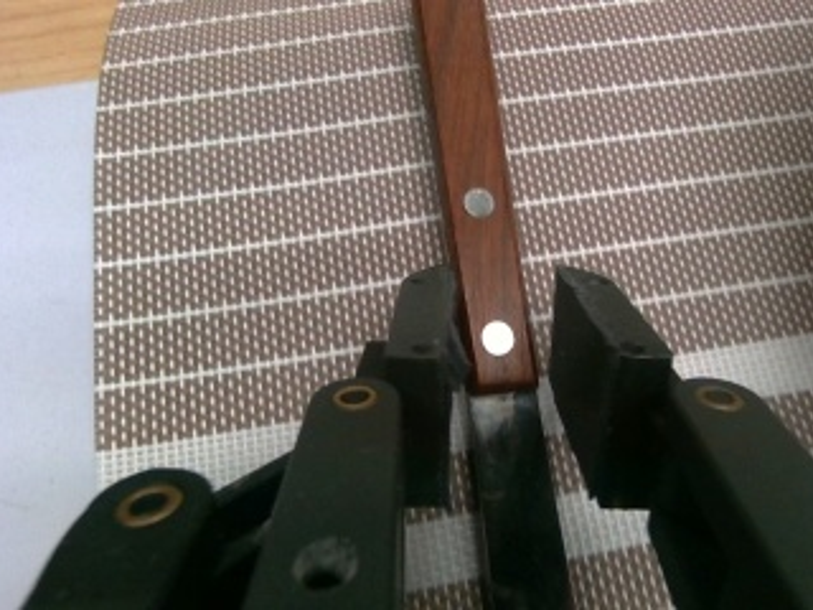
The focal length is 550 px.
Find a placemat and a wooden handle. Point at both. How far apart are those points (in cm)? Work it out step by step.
Placemat: at (694, 108), depth ≈ 12.7 cm
Wooden handle: at (453, 26), depth ≈ 10.6 cm
Offset across the image ≈ 5.7 cm
Depth offset = 12.7 - 10.6 = 2.1 cm
Straight-line distance = sqrt(offset across the image^2 + depth offset^2) = sqrt(5.7^2 + 2.1^2) = 6.1 cm
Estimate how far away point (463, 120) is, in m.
0.102
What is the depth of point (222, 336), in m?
0.112
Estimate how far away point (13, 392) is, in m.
0.109
